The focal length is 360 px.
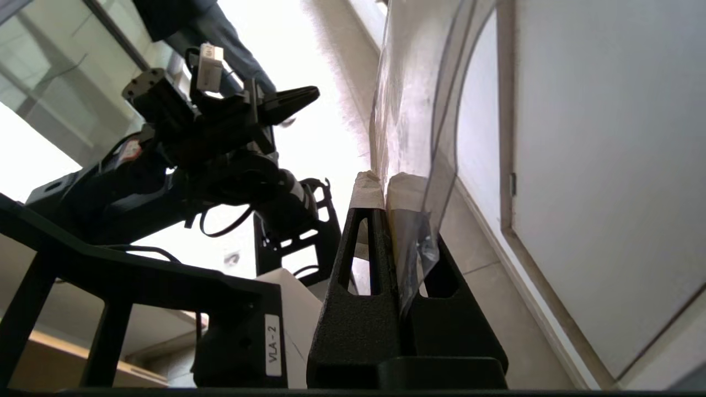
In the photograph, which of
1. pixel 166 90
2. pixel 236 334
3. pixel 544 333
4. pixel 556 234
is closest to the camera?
pixel 236 334

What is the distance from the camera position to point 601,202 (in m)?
0.671

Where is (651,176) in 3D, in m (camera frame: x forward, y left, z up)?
(0.521, -0.427, 0.034)

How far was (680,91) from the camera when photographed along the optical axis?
16.68 inches

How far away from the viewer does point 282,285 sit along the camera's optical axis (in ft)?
0.864

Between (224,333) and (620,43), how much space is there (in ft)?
1.920

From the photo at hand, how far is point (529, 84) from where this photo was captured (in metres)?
0.760

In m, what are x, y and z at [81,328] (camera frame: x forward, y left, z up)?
(1.129, 0.880, -0.413)

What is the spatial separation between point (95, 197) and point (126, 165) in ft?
0.219

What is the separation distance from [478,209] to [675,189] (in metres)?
1.042

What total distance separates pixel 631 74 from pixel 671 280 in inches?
13.13

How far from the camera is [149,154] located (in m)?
0.425

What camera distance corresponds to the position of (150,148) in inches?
16.69

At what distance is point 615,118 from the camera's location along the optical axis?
0.547 meters

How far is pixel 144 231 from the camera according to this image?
0.490m

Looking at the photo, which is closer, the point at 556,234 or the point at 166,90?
the point at 166,90

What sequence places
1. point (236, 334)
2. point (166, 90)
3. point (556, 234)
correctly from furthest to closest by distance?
point (556, 234) → point (166, 90) → point (236, 334)

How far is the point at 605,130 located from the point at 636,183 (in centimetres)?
9.5

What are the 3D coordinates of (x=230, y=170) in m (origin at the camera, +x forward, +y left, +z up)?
(0.452, 0.160, 0.037)

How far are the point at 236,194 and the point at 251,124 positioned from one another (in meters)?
0.114

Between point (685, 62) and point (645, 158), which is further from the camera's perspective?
point (645, 158)

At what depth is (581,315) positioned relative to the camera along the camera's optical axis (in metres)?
0.971

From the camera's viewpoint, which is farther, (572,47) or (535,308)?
(535,308)
